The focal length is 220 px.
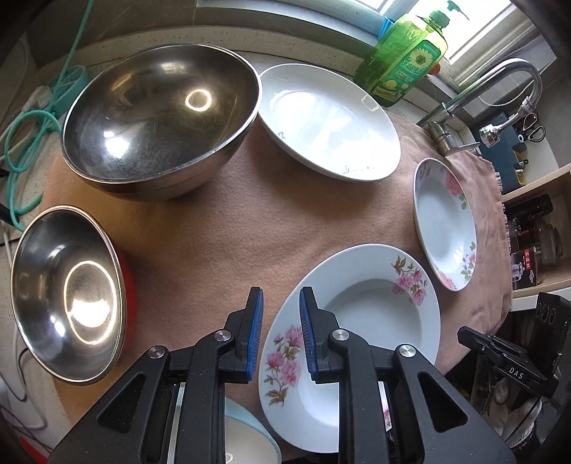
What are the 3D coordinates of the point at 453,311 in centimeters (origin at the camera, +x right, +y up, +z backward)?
(25.8, -11.1, -23.9)

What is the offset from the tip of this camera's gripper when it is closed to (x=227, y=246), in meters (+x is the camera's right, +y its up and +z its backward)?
(-0.041, 0.028, -0.036)

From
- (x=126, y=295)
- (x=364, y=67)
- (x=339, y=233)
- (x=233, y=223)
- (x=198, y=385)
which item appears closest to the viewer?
(x=198, y=385)

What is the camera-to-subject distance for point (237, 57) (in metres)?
0.127

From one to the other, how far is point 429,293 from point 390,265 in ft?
0.224

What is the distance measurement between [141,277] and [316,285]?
0.132 meters

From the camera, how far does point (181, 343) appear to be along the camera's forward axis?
0.139 m

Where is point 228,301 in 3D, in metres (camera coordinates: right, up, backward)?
(-0.040, -0.048, -0.158)

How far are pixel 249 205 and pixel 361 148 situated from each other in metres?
0.157

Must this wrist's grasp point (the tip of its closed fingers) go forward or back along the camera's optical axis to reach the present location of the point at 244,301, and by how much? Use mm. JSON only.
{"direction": "forward", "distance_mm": 31}

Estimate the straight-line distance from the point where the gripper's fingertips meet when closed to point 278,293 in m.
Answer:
0.041

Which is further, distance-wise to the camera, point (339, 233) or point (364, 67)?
point (364, 67)

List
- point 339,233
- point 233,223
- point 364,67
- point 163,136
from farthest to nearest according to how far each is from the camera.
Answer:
1. point 364,67
2. point 339,233
3. point 233,223
4. point 163,136

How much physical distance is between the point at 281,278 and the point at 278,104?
7.44 inches

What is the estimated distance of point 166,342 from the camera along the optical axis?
13.5 centimetres

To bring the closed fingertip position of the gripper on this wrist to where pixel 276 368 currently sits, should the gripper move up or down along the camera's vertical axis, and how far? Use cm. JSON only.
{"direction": "down", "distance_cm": 5.7}

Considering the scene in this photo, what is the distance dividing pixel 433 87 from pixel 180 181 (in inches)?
23.83

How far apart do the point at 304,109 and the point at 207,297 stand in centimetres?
22.5

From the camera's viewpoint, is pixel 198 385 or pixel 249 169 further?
pixel 249 169

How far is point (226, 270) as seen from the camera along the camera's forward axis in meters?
0.162

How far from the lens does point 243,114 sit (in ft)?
0.426

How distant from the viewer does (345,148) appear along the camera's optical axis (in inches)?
8.96

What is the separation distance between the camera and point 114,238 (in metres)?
0.138

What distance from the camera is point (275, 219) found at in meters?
0.181

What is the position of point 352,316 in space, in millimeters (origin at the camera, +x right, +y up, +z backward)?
(63, -70, -177)

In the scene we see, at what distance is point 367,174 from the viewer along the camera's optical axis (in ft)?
0.670

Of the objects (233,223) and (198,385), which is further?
(233,223)
